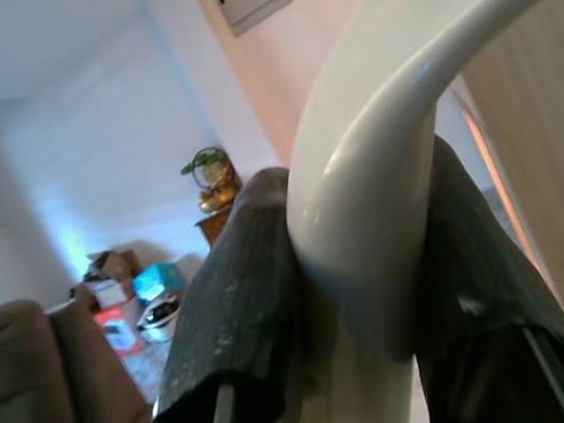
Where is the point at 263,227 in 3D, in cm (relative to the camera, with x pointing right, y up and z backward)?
(-0.3, -0.2, -6.5)

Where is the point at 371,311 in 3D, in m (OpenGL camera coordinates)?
(0.013, -0.015, -0.065)

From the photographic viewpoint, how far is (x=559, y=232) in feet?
2.318

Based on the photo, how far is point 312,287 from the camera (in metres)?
0.065

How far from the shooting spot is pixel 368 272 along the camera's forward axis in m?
0.061

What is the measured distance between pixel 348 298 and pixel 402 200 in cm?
1.7

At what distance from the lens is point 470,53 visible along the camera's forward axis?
61 mm

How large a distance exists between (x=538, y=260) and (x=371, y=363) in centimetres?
78.7

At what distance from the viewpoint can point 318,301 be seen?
66 millimetres

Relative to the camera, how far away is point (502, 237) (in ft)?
0.199

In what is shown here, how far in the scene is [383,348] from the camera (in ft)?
0.227

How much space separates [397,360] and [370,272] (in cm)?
2.0

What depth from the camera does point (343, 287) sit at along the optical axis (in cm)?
6.3

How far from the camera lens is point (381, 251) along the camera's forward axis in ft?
0.196

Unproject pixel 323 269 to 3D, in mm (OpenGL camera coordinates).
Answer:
(6, -8, -63)
